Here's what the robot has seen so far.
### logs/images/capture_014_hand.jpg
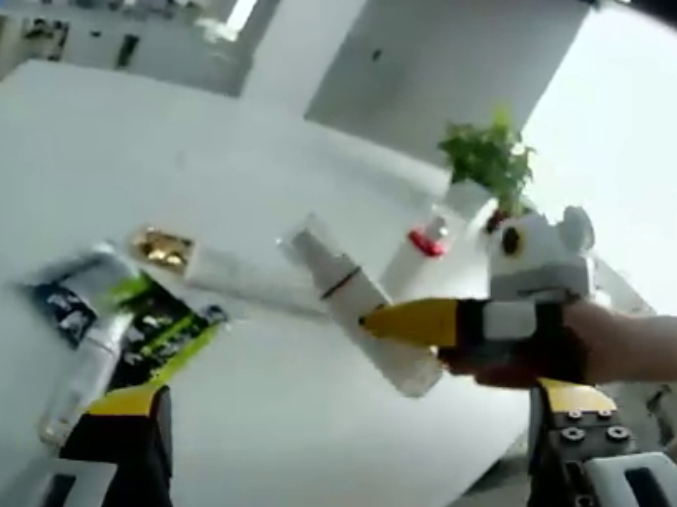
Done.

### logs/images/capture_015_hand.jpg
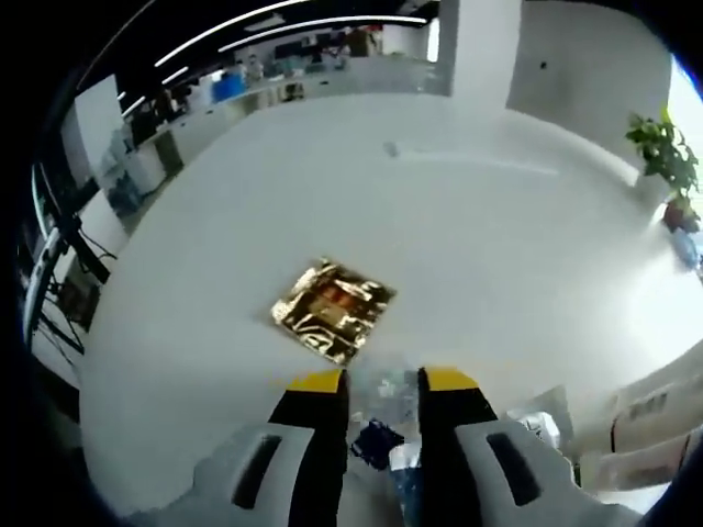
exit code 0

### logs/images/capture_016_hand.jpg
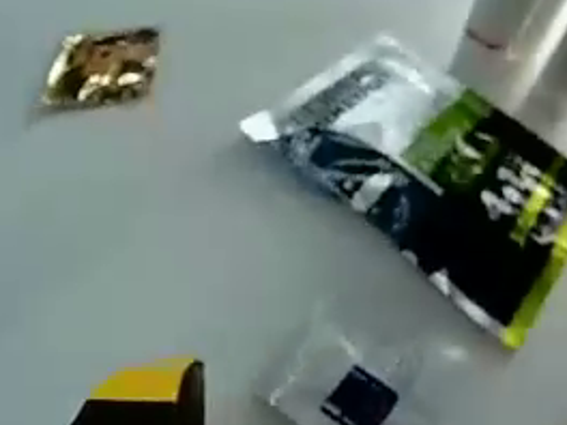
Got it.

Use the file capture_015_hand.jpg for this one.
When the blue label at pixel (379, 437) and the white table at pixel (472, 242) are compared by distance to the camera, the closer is the blue label.
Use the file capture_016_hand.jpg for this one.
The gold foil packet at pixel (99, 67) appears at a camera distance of 9.1 inches.
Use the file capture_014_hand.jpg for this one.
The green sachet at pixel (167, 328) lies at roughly 10.8 inches from the camera.
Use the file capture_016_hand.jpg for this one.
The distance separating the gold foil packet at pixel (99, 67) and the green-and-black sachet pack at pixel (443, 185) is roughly 7.6 inches.
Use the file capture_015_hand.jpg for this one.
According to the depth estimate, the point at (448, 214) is 8.2 inches from the camera.
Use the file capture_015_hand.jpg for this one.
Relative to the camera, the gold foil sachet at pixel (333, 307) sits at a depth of 5.9 inches.
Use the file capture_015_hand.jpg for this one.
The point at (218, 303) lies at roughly 6.0 inches from the camera.
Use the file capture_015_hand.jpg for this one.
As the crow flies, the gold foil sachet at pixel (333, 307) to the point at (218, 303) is 3.8 inches.
